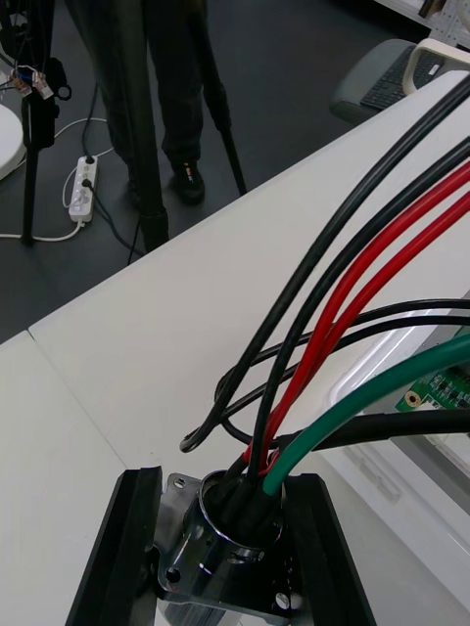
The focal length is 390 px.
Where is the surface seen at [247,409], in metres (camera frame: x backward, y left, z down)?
(-0.368, -0.015, 0.094)

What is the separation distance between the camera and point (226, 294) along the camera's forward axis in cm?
43.3

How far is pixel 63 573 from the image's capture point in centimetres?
29.1

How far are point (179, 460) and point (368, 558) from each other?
176mm

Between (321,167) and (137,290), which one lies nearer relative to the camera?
(137,290)

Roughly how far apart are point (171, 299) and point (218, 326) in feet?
0.20

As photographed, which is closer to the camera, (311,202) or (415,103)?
(311,202)

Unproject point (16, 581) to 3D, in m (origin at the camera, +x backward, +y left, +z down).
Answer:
(-0.287, 0.163, 0.204)

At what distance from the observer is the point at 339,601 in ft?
0.21

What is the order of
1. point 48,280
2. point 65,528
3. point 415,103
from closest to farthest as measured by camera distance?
point 65,528 → point 415,103 → point 48,280

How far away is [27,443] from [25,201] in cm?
110.3

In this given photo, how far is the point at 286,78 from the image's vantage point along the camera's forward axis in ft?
6.21

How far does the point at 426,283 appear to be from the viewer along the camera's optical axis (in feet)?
1.53

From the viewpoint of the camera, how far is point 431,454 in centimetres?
21.1

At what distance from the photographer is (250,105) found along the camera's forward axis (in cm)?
175.6

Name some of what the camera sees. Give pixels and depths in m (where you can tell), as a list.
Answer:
- round socket (230,553): 0.085 m
- wire harness (372,393)

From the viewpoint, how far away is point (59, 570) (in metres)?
0.29

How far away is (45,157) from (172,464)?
1640mm
